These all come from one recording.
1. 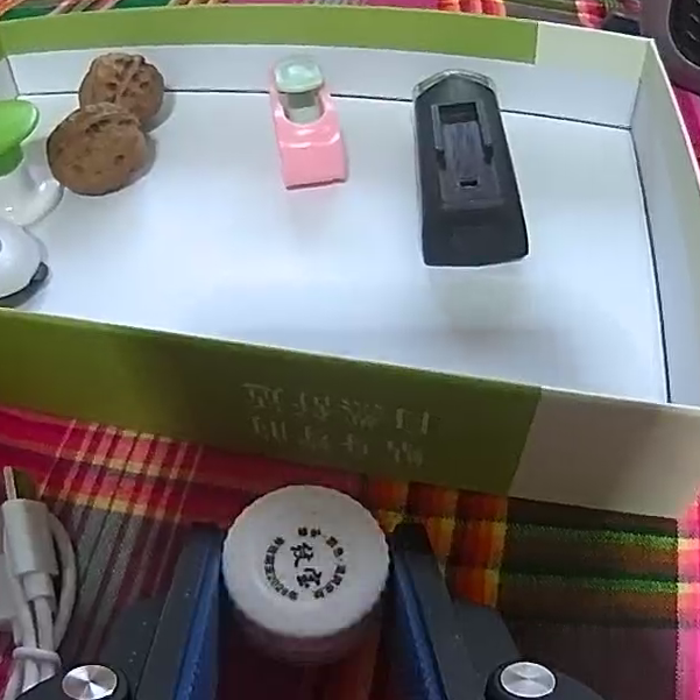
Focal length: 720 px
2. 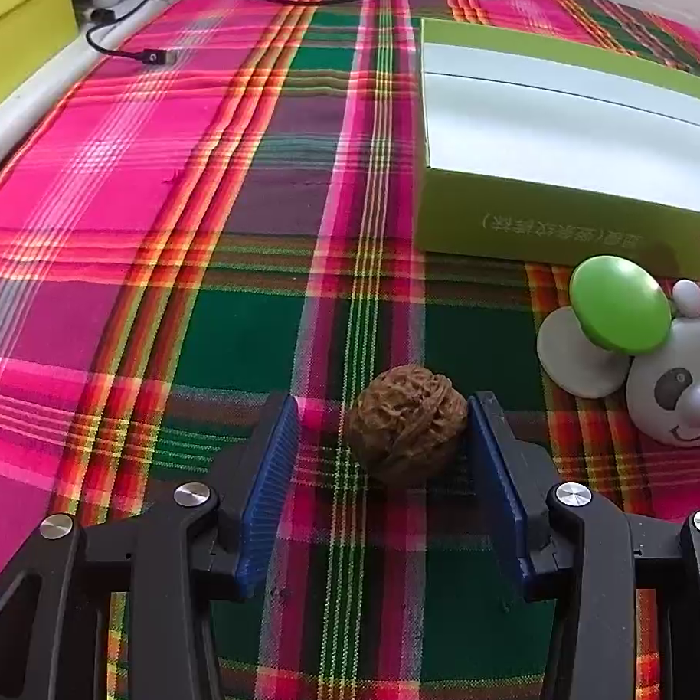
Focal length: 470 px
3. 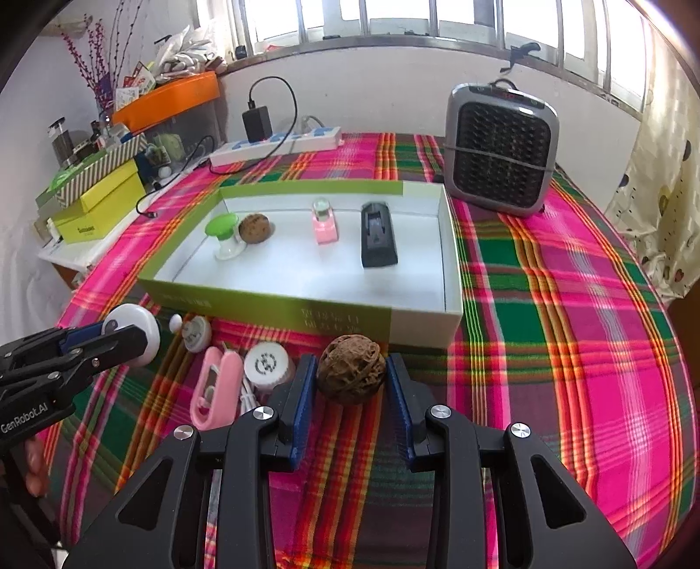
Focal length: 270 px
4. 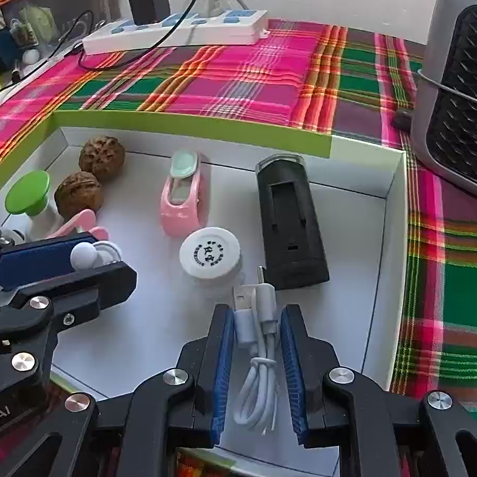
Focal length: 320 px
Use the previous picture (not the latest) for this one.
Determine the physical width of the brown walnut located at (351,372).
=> about 28 millimeters
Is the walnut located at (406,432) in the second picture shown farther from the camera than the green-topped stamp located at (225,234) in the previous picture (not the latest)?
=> no
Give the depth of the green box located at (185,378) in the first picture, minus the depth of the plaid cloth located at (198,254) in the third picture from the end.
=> -31 millimeters
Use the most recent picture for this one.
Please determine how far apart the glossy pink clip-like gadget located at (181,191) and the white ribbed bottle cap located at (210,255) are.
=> about 41 millimeters
